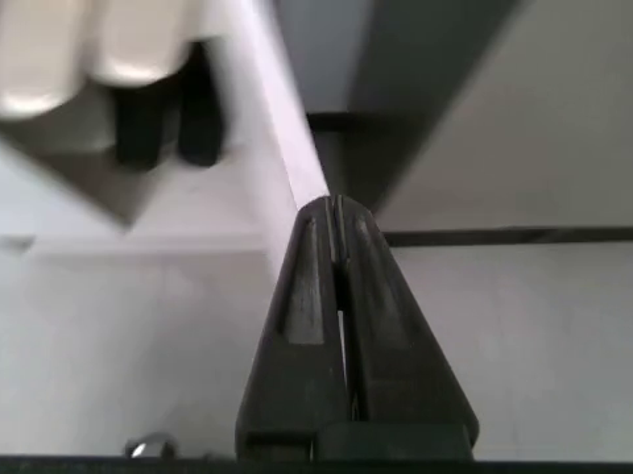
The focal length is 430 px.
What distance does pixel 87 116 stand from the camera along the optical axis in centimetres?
63.9

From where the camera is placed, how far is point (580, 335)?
99.3cm

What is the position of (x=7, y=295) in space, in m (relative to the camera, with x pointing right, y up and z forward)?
(-0.703, -0.133, 0.952)

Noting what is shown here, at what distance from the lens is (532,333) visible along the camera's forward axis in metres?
0.99

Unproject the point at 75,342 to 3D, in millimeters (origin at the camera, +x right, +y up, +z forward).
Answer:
(-537, -236, 942)

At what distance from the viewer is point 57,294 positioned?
3.121ft

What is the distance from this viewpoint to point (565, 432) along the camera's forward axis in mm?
957

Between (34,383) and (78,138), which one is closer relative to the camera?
(78,138)

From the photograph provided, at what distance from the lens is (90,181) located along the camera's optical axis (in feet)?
2.11

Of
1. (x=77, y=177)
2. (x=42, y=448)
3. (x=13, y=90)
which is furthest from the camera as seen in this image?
(x=42, y=448)

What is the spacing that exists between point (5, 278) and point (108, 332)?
273mm

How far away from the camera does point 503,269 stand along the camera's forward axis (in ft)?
3.34

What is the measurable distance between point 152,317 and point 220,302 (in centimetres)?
15.7

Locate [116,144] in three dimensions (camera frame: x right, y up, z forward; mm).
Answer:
(-293, 136, 619)

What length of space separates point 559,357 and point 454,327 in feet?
0.80

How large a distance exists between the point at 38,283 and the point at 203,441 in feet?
1.68

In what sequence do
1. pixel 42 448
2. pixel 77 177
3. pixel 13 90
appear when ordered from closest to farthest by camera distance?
1. pixel 13 90
2. pixel 77 177
3. pixel 42 448

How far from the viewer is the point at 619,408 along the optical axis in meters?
0.97

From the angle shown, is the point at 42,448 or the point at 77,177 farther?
the point at 42,448

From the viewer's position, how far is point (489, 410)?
95.3cm

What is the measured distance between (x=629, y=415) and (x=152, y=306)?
1.09 meters

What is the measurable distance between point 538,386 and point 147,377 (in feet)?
2.84
